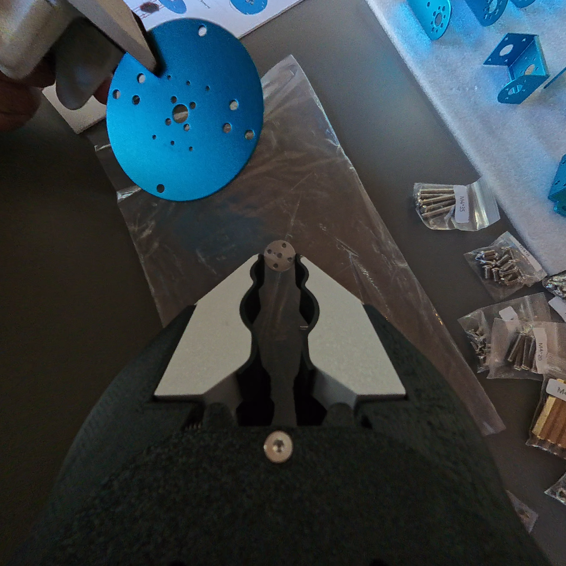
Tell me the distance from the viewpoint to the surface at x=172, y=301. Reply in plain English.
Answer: The camera sees the surface at x=172, y=301 at a depth of 0.164 m.
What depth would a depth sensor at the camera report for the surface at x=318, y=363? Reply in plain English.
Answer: The picture puts the surface at x=318, y=363 at a depth of 0.072 m.
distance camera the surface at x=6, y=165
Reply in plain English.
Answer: The camera's distance to the surface at x=6, y=165 comes out to 0.183 m.
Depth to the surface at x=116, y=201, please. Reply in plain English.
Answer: Seen from the camera, the surface at x=116, y=201 lies at a depth of 0.179 m.
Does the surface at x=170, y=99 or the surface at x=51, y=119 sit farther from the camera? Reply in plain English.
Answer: Of the surface at x=170, y=99 and the surface at x=51, y=119, the one with the larger depth is the surface at x=51, y=119.
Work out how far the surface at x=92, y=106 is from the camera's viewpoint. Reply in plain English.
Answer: The camera depth at the surface at x=92, y=106 is 0.196 m.
